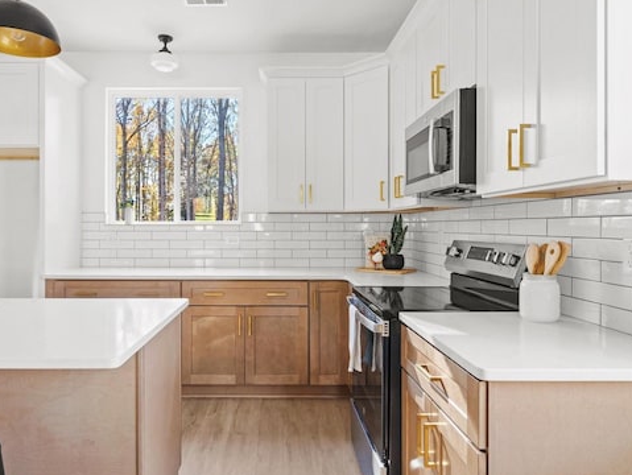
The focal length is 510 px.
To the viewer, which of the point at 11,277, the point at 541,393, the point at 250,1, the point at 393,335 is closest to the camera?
the point at 541,393

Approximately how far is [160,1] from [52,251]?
1876 millimetres

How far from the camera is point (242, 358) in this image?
359cm

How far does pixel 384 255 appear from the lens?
3.87 m

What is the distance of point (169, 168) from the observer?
427 centimetres

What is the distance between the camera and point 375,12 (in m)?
3.45

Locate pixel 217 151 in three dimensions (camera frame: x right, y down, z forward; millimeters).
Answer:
(-837, -727, 4271)

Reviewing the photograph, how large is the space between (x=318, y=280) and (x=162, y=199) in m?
1.59

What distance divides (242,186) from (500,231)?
2.26 m

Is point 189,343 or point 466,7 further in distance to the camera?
point 189,343

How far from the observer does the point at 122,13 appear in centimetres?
339

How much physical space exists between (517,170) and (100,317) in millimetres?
1523

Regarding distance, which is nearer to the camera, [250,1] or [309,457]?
[309,457]

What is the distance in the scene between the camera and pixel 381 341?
213 centimetres

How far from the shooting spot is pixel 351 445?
2888 millimetres

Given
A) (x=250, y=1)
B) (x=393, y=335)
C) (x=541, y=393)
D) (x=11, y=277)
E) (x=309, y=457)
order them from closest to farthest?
1. (x=541, y=393)
2. (x=393, y=335)
3. (x=309, y=457)
4. (x=250, y=1)
5. (x=11, y=277)

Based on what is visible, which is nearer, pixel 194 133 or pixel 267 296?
pixel 267 296

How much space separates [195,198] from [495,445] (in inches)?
135

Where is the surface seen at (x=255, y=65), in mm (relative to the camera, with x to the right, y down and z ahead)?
(-501, -1407, 4174)

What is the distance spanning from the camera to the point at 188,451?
9.03 feet

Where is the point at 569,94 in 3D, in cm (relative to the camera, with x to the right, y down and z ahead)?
(67, -38, 142)

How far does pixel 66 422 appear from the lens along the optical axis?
146cm

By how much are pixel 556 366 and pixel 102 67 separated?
160 inches
